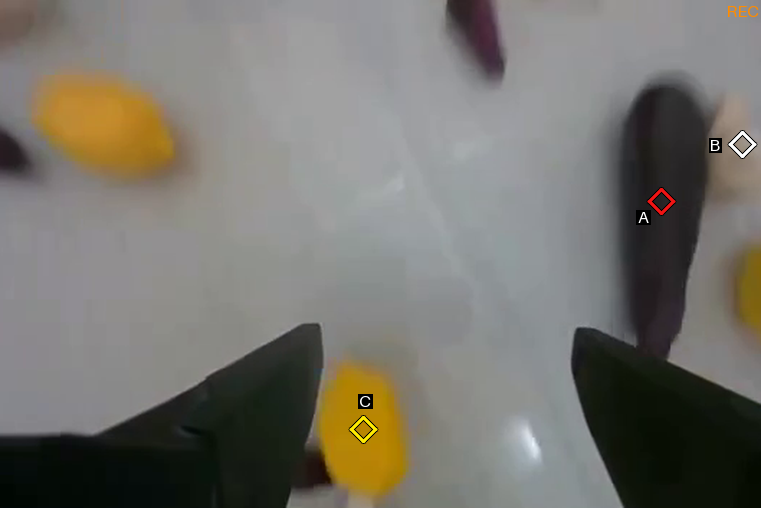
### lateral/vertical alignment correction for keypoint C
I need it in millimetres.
left 33 millimeters and down 105 millimeters

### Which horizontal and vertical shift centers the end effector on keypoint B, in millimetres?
right 172 millimeters and up 27 millimeters

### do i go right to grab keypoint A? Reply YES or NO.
YES

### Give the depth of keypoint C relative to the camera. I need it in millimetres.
approximately 233 millimeters

